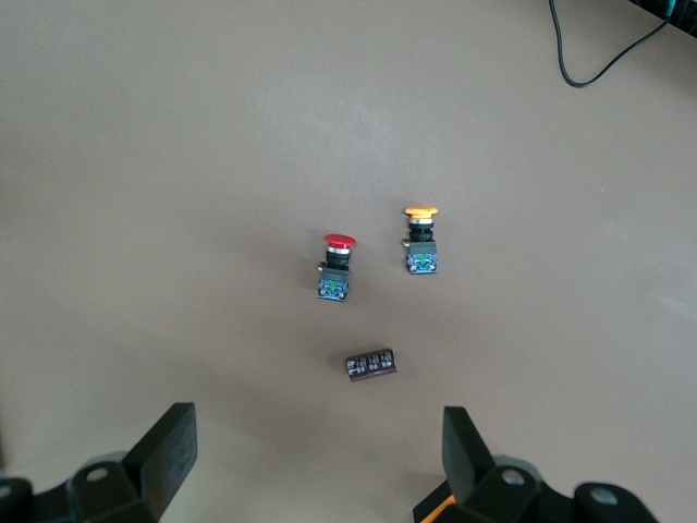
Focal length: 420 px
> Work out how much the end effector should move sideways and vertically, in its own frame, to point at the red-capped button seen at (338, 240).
Left: 0.2 cm, up: 4.7 cm
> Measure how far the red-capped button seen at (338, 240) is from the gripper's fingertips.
Around 35.8 cm
